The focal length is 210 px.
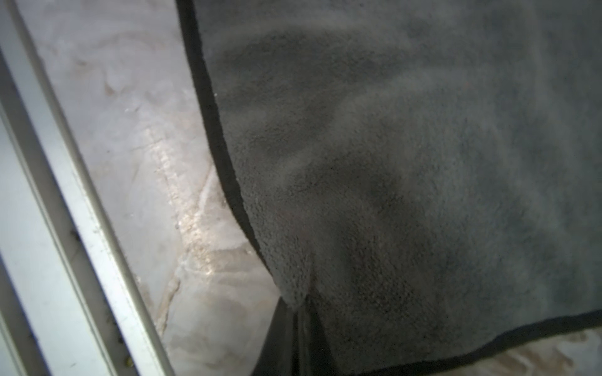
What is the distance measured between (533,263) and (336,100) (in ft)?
0.41

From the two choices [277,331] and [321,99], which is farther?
[321,99]

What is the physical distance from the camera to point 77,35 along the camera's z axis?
0.10 metres

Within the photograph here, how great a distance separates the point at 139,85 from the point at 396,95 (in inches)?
4.85

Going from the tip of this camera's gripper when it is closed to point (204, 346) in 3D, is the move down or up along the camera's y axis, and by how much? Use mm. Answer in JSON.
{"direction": "down", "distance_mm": 17}

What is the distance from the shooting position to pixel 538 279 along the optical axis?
0.349 ft

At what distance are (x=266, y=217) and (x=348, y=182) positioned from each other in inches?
1.67

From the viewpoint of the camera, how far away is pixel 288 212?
10.2 centimetres

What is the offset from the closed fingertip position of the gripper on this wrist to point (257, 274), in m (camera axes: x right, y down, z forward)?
(-0.019, -0.011, 0.005)

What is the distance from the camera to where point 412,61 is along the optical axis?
105mm

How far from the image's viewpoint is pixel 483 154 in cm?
10.3

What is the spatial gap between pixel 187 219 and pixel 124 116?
5.4 cm

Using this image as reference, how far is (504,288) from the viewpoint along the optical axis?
105 mm

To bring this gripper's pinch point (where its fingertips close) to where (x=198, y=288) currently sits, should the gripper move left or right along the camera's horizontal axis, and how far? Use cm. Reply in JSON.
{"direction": "left", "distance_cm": 4.6}

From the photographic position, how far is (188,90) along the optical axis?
103 mm

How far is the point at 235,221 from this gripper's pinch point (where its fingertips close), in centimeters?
4.6

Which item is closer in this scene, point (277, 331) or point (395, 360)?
point (277, 331)

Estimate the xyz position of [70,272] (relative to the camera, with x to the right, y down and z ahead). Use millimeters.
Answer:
(-99, 35, 92)

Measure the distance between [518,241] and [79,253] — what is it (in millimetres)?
205

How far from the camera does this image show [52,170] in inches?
3.69

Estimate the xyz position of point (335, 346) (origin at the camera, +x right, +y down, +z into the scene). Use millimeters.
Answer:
(18, 69, 97)

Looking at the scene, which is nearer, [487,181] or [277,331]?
[277,331]

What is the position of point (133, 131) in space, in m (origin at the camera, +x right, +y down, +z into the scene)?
(-0.076, -0.024, 0.099)

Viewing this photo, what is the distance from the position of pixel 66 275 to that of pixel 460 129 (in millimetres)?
192

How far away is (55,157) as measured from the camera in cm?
9.4
